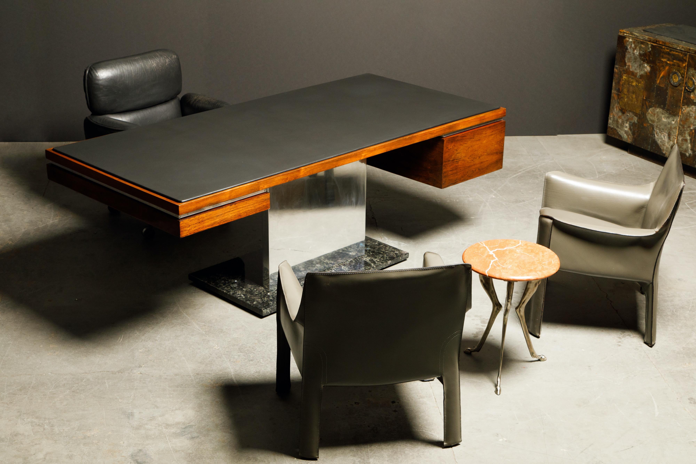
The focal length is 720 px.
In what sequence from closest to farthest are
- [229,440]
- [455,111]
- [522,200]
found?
1. [229,440]
2. [455,111]
3. [522,200]

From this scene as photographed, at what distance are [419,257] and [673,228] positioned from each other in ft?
5.29

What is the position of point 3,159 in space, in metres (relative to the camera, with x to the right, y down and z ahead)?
(-2.52, -0.53, 5.29)

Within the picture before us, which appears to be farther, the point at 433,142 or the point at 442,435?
the point at 433,142

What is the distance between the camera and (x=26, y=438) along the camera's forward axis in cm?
255

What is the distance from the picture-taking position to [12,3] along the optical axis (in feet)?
17.2

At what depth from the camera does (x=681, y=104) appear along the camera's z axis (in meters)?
5.02

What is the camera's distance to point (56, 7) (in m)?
5.30

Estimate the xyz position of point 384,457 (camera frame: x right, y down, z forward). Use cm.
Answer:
(13, 78, 250)

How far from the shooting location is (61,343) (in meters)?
3.15

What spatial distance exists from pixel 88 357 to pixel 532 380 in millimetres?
1850

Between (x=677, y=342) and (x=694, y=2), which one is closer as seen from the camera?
(x=677, y=342)

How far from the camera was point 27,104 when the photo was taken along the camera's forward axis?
18.2 feet

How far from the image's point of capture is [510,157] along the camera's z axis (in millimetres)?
5551

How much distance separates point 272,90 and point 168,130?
7.75 feet

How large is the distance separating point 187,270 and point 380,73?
2.74 m

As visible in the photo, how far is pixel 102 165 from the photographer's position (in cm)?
305

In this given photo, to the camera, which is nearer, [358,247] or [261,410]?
[261,410]

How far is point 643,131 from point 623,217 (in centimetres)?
220

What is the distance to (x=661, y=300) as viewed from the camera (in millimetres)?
3555

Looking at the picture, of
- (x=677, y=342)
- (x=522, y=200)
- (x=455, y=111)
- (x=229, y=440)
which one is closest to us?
(x=229, y=440)

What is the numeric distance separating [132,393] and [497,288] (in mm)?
1854

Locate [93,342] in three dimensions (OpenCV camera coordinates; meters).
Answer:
(-1.11, 0.48, 3.16)
